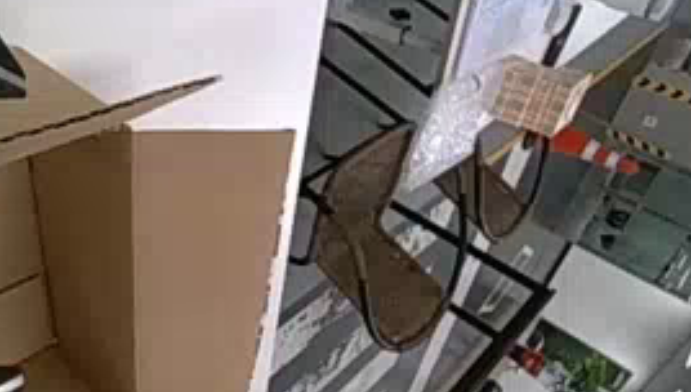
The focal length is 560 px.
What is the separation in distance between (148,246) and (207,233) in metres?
0.030

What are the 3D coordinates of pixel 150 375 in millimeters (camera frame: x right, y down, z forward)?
(-107, 99, 290)

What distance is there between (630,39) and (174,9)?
725.5 cm

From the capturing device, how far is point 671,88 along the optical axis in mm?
7293

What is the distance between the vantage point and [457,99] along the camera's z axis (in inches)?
41.70

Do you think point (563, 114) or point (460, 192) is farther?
point (460, 192)

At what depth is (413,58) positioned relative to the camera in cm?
242.9

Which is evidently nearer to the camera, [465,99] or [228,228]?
[228,228]

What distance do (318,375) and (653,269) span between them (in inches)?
364.78

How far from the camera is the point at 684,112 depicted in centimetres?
721.3

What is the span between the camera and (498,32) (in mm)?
1068

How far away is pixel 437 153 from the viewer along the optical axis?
1.109 m

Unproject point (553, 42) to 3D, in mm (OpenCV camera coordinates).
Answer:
(477, -357, 1409)

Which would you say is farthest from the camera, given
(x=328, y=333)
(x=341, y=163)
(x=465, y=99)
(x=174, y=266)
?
(x=328, y=333)

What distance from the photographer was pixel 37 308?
0.335 meters

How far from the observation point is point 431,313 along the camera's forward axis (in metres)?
1.777

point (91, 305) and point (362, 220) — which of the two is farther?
point (362, 220)

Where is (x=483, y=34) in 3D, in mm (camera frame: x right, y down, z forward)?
(230, -274, 1014)

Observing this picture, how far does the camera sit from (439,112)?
103.4 cm

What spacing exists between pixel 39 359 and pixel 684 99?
26.472 ft

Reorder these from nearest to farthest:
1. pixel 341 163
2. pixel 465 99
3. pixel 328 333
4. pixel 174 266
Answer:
pixel 174 266 < pixel 465 99 < pixel 341 163 < pixel 328 333

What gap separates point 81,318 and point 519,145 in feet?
15.417
